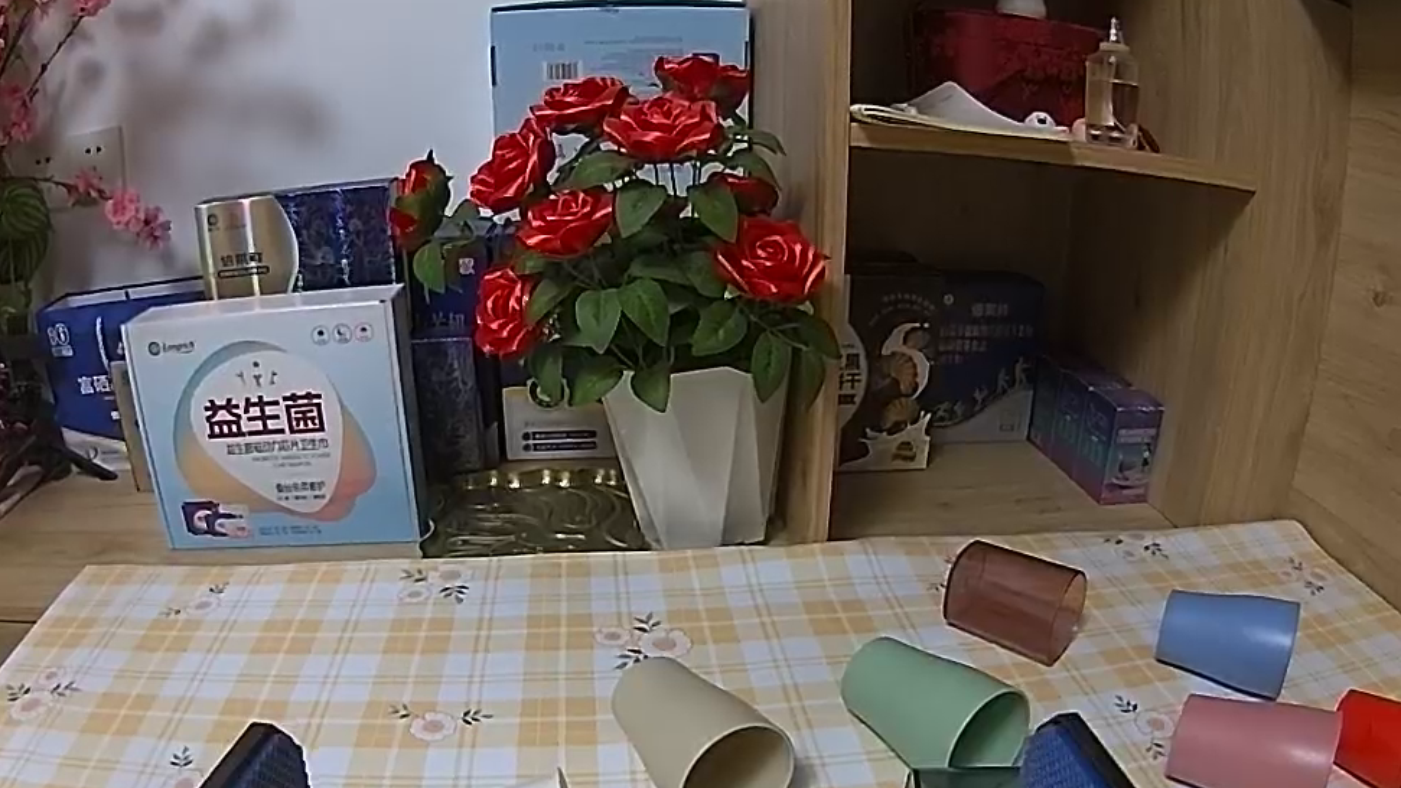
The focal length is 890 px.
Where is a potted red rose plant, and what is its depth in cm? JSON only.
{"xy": [652, 292], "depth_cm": 59.3}
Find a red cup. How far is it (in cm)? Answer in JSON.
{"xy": [1384, 739], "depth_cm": 40.9}
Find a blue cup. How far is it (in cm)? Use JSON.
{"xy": [1230, 645], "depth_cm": 52.9}
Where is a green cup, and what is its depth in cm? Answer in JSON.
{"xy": [934, 703], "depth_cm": 46.8}
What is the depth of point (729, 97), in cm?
65.7
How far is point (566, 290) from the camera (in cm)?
63.1
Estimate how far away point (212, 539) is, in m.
0.809
